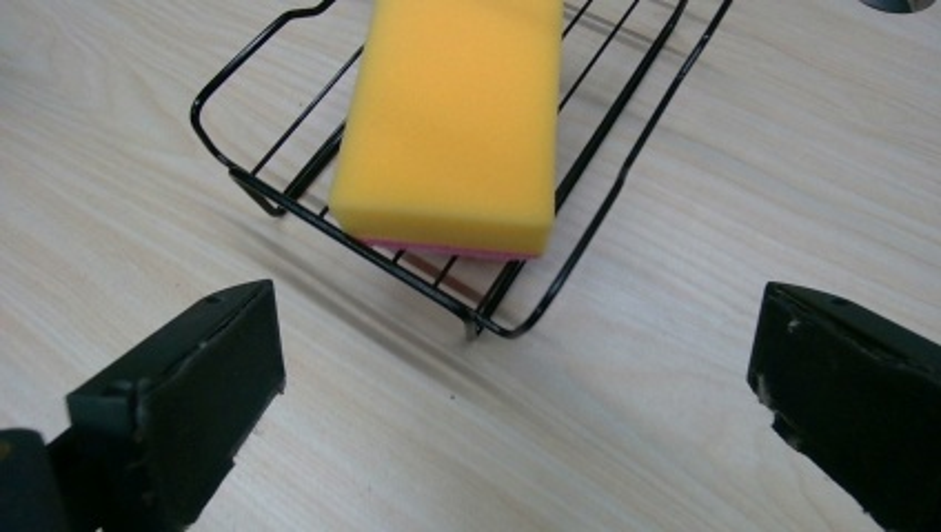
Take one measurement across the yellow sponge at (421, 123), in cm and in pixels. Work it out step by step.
Physical size: about 6.7 cm
Opposite edges: (350, 121), (554, 129)
Size in pixels = sqrt((554 - 350)^2 + (129 - 121)^2) = 204 px
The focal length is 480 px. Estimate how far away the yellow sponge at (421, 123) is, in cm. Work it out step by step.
Depth = focal length * physical size / size in pixels = 480 * 6.7 / 204 = 15.8 cm
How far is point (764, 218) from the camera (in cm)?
21.3
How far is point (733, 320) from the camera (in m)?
0.197
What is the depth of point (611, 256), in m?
0.208
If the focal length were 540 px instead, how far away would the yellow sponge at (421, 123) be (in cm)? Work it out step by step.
Depth = focal length * physical size / size in pixels = 540 * 6.7 / 204 = 17.7 cm
